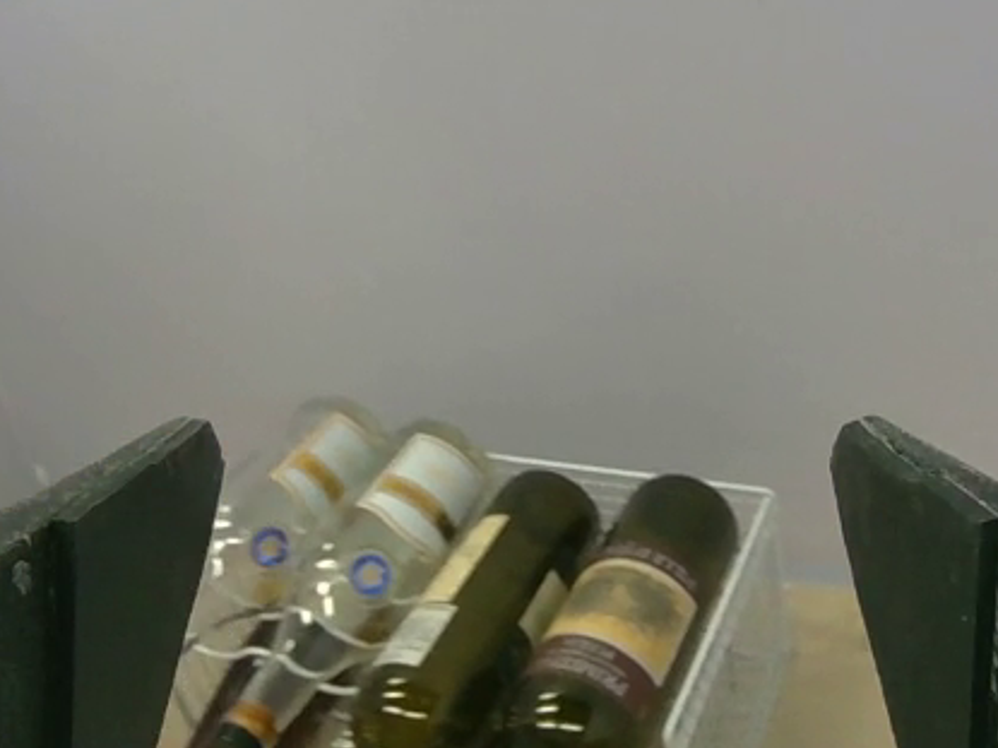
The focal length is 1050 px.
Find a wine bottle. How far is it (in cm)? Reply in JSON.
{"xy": [583, 713], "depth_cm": 50.3}
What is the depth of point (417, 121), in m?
0.708
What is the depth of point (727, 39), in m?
0.613
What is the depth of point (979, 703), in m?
0.103
